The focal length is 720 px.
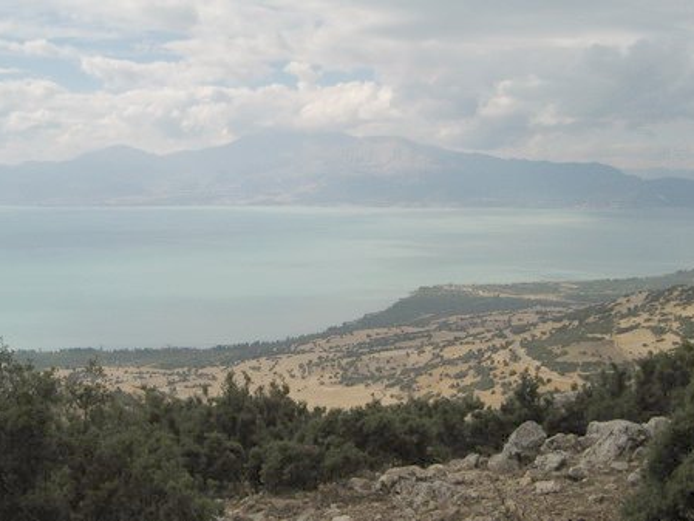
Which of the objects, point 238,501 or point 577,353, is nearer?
point 238,501

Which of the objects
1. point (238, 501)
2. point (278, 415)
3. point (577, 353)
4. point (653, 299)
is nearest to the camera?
point (238, 501)

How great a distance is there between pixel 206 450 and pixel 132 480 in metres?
6.75

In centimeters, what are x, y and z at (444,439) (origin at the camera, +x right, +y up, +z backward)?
(258, -475, -1910)

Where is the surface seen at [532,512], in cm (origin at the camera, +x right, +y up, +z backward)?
(244, -332, -951)

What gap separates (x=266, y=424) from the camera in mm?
19728

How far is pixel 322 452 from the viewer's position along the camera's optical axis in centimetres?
1468

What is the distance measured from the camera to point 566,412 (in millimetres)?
19816

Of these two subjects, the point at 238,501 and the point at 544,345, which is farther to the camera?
the point at 544,345

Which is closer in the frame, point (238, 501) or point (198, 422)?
point (238, 501)

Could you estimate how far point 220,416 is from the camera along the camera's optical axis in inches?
752

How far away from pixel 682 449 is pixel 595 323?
68318 mm

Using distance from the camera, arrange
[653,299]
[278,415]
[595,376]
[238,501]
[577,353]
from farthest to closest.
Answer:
[653,299] → [577,353] → [595,376] → [278,415] → [238,501]

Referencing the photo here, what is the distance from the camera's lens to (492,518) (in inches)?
366

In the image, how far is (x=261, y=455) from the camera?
15648 mm

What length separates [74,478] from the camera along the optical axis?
1017cm

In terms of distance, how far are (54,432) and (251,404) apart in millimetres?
9913

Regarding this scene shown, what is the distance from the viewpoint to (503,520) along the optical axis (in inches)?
354

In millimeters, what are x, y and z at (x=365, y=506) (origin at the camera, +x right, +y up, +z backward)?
(295, -3925, -11491)

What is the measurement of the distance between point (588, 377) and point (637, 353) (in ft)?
25.4

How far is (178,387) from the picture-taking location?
6473cm

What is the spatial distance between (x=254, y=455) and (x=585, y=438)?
6.91 m

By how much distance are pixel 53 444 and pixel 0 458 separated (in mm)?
694
